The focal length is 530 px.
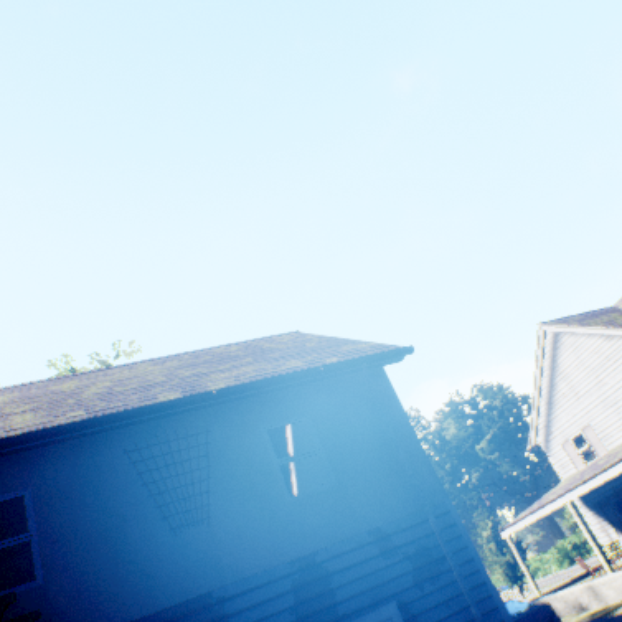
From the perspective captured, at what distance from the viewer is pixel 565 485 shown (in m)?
22.2

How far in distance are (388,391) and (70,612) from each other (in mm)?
6991

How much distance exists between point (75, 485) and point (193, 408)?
2.37 meters

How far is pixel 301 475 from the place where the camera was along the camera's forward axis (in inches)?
719

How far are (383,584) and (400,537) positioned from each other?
3.05 feet

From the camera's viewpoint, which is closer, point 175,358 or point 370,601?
point 370,601

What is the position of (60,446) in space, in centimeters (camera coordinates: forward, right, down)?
(939, -435, 242)

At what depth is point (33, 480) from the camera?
8.94 m

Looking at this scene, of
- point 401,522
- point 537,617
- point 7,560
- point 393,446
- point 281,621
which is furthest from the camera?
point 7,560

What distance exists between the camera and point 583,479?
19337 mm

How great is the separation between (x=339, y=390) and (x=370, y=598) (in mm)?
4147

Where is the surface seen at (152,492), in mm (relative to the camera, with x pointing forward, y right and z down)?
(9149, -2733, 3204)

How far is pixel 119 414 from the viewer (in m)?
9.49

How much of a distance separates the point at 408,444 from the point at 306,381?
2.51m

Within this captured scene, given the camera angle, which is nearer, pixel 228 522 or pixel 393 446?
pixel 228 522

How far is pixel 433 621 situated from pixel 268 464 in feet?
13.3

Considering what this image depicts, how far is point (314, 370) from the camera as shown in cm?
1086

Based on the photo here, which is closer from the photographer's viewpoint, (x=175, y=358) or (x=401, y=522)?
(x=401, y=522)

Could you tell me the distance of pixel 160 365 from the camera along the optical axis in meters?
15.1

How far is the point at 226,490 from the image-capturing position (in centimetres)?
939

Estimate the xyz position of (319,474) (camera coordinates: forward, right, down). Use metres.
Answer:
(16.44, 0.30, 5.28)

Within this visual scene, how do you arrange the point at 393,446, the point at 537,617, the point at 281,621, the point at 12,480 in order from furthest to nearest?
the point at 537,617 > the point at 393,446 > the point at 12,480 > the point at 281,621

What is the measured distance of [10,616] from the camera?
767cm
